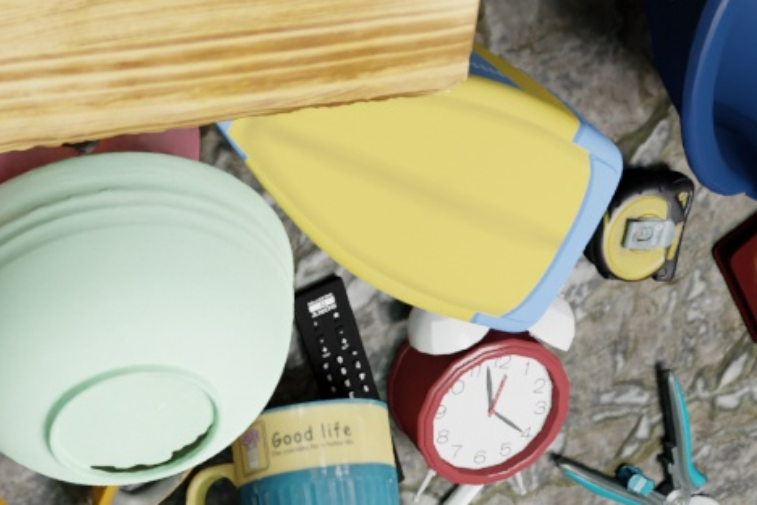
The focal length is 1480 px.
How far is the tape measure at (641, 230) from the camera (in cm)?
81.1
